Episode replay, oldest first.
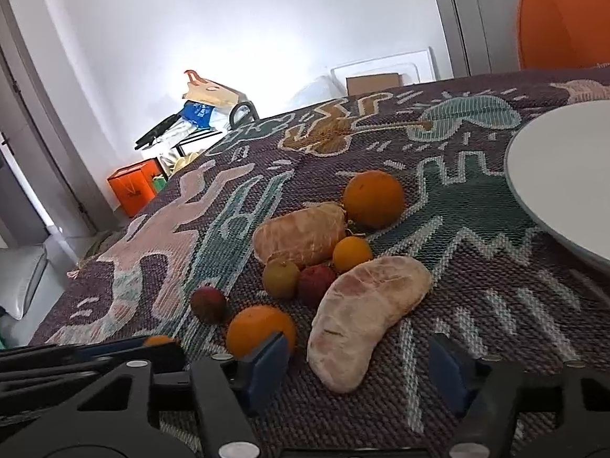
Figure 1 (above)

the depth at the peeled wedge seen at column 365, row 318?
19.9 cm
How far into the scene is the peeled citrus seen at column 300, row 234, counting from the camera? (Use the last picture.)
26.1 cm
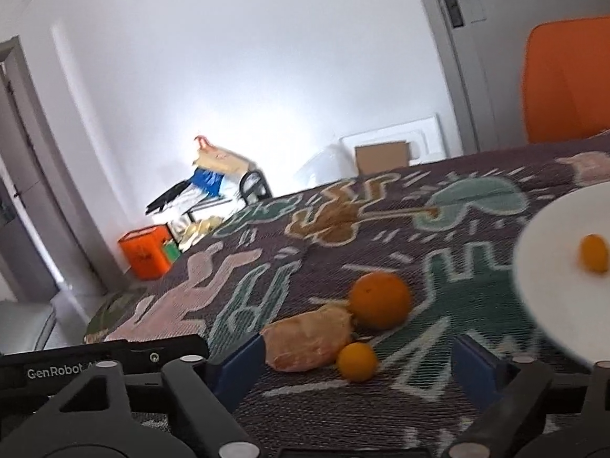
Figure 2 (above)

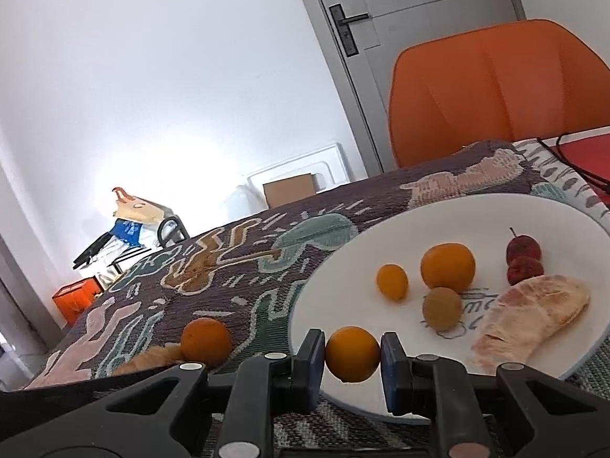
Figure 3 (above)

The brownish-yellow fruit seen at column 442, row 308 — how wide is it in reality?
2.5 cm
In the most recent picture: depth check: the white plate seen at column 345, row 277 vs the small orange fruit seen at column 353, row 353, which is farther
The white plate
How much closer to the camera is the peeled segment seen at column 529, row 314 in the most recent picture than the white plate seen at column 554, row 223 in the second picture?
5.6 cm
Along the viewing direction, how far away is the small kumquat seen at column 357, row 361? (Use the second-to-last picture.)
22.9 cm
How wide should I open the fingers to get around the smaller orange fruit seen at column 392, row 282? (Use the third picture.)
2.4 cm
